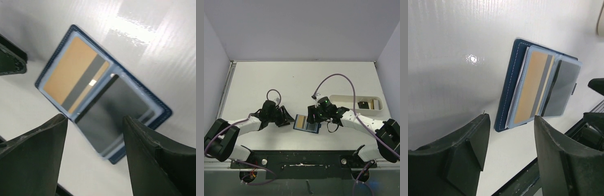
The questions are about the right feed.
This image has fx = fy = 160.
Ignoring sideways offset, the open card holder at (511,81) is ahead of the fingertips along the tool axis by 3.9 centimeters.
